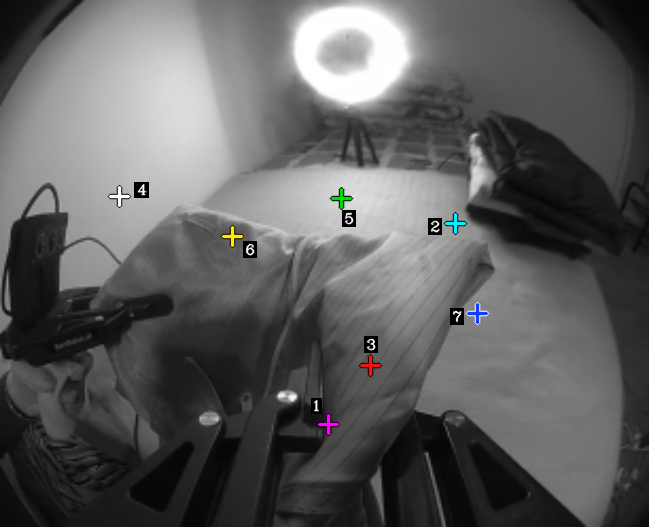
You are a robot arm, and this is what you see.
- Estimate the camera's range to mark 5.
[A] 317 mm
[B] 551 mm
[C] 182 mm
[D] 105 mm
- B
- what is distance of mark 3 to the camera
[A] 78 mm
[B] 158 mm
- A
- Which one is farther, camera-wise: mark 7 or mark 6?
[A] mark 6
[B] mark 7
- B
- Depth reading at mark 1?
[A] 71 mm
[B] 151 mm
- A
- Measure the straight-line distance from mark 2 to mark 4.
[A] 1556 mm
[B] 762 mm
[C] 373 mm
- B
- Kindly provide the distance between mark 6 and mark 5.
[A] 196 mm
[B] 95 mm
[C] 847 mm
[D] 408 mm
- D
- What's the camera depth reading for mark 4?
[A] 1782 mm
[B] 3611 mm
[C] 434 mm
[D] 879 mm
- C
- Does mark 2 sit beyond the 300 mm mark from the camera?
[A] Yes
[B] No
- A
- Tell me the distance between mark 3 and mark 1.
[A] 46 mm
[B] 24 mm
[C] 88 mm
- B
